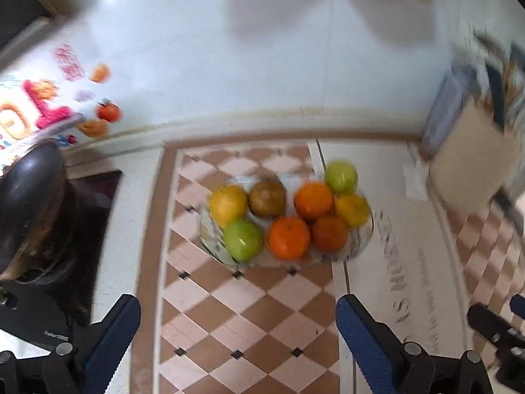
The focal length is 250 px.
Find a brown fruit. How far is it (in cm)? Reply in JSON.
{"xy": [267, 198], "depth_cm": 34.8}
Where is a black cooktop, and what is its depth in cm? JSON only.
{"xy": [44, 316], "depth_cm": 35.8}
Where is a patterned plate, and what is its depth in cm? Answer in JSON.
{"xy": [211, 235], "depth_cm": 38.2}
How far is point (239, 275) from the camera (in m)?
0.366
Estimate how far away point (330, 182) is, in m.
0.360
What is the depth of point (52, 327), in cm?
34.6
